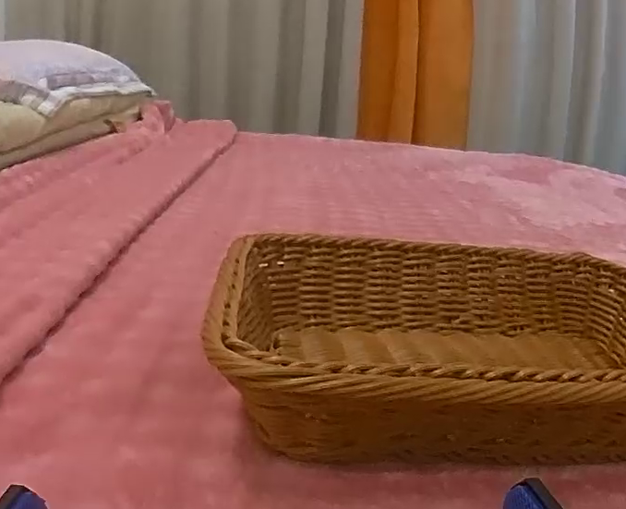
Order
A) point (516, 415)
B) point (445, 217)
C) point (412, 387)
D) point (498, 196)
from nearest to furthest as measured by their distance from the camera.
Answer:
point (412, 387) < point (516, 415) < point (445, 217) < point (498, 196)

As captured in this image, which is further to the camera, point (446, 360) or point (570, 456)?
point (446, 360)

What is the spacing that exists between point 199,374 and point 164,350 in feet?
0.12

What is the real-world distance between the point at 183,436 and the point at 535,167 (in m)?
1.23

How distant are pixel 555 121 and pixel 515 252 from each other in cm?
191.3

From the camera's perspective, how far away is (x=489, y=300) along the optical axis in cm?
38.1

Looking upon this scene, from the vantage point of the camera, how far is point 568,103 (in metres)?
2.02

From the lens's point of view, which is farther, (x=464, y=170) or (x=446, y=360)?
(x=464, y=170)

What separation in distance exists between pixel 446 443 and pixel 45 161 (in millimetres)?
709

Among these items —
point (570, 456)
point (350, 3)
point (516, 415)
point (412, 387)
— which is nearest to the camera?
point (412, 387)

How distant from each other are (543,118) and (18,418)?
85.80 inches

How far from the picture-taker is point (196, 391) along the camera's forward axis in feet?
0.96

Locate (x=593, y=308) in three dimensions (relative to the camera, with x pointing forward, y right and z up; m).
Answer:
(0.382, 0.207, -0.034)

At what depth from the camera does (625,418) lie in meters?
0.23

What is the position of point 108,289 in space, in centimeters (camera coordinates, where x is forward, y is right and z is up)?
(41.4, -15.5, -2.4)

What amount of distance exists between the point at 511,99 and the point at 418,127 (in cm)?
38.2

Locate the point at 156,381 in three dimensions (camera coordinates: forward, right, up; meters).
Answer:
(0.299, -0.086, -0.069)

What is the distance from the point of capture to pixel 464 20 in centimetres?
194.6

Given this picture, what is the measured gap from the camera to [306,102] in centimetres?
200.2

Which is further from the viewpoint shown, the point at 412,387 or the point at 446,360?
the point at 446,360

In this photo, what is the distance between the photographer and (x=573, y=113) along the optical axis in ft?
6.71

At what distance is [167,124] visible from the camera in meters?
1.31

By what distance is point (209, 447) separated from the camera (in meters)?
0.25
